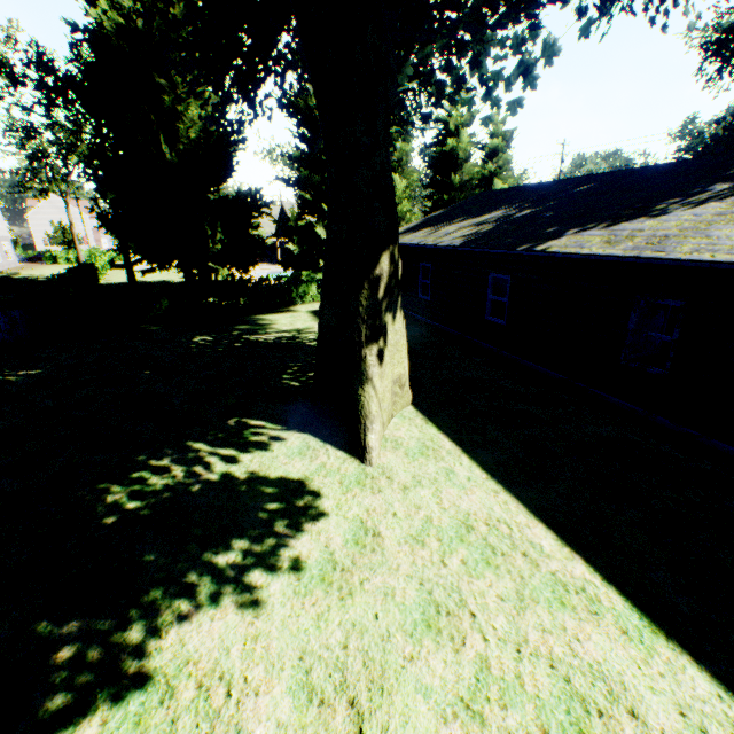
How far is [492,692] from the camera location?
3521 mm

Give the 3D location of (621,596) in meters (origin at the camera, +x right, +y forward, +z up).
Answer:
(3.03, 4.38, -2.74)

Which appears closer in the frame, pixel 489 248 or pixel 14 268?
pixel 489 248

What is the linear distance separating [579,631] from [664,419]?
587cm

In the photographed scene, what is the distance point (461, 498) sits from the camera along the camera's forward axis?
19.8 feet

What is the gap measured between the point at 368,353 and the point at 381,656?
486 centimetres

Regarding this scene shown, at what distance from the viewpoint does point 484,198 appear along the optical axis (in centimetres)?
1758

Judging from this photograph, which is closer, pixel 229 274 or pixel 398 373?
pixel 398 373

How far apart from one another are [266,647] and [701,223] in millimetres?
9812

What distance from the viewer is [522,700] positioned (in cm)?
346

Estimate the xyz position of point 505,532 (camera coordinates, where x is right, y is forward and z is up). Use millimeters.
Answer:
(2009, 5336, -2410)

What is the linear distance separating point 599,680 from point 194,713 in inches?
153

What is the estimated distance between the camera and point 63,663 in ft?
12.7

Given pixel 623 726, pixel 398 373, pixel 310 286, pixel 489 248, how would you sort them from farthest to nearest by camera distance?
1. pixel 310 286
2. pixel 489 248
3. pixel 398 373
4. pixel 623 726

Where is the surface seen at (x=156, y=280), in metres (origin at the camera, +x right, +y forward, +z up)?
(-20.59, 35.91, 8.47)

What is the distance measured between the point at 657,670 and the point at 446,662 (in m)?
2.08

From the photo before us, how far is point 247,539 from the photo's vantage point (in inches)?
211

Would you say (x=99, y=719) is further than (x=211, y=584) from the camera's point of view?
No

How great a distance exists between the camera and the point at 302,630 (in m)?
4.11

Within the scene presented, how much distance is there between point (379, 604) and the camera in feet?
14.3

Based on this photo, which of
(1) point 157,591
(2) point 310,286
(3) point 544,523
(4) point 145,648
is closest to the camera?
(4) point 145,648

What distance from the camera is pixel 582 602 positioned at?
432 cm

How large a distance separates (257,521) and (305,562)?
116 centimetres
